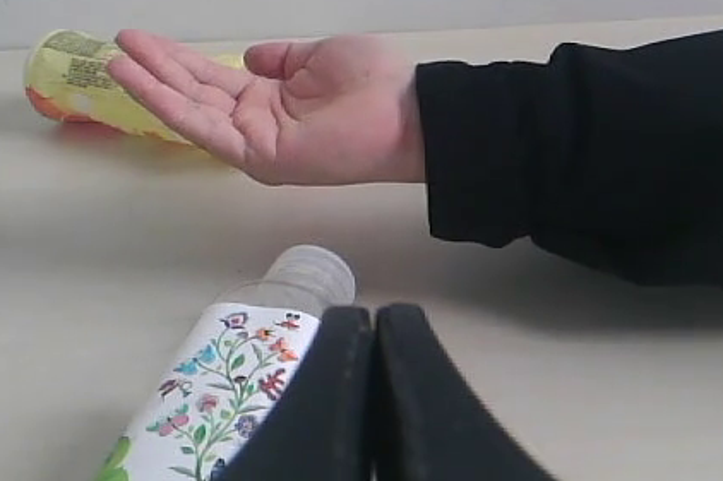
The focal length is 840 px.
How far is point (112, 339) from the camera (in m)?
0.408
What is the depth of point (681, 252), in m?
0.334
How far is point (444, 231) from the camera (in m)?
0.362
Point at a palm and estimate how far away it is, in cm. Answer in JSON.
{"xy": [321, 113], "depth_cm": 36.7}
